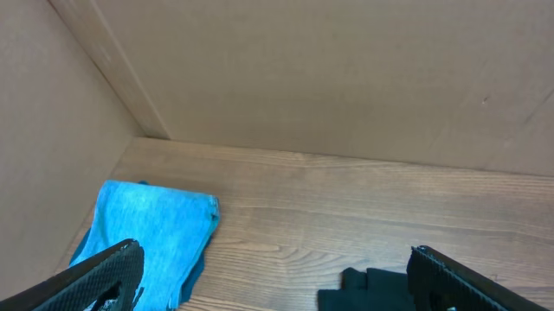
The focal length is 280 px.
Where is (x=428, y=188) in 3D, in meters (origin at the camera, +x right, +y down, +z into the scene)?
(0.358, 0.078, 0.665)

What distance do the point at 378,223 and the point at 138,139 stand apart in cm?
68.1

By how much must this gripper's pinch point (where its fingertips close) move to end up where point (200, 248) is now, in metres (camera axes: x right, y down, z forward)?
(-0.147, 0.141, 0.436)

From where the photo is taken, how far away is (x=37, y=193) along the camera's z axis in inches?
21.67

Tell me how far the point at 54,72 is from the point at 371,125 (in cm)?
65.8

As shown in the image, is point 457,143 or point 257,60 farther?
point 457,143

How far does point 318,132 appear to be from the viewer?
0.670 meters

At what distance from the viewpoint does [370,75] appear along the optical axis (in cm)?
51.7

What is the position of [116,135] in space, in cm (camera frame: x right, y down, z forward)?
(-43.0, -5.6, 74.3)

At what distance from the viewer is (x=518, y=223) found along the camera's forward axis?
604mm

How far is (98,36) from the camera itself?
541mm

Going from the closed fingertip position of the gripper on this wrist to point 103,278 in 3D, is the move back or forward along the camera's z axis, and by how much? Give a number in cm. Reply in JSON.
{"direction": "back", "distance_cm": 2.1}

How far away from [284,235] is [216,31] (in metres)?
0.431

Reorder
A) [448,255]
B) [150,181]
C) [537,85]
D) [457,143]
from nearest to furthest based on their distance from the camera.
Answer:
1. [537,85]
2. [448,255]
3. [457,143]
4. [150,181]

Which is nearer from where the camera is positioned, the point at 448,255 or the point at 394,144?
the point at 448,255

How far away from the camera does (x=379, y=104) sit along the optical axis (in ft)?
1.869

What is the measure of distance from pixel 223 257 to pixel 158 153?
35.7 cm

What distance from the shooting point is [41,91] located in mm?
527

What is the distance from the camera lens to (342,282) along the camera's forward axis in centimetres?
55.4

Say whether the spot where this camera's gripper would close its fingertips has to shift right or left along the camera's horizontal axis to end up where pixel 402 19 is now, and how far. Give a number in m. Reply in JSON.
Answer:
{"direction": "right", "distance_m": 0.191}

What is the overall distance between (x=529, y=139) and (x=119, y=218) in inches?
33.73

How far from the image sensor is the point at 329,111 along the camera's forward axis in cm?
60.8

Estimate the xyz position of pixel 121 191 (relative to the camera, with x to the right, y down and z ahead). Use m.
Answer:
(-0.324, 0.073, 0.578)

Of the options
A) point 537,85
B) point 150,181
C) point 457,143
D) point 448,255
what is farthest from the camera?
point 150,181

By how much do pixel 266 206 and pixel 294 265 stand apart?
15.1 centimetres

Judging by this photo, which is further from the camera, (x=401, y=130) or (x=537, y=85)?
(x=401, y=130)

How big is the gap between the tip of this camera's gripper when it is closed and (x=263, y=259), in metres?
0.529
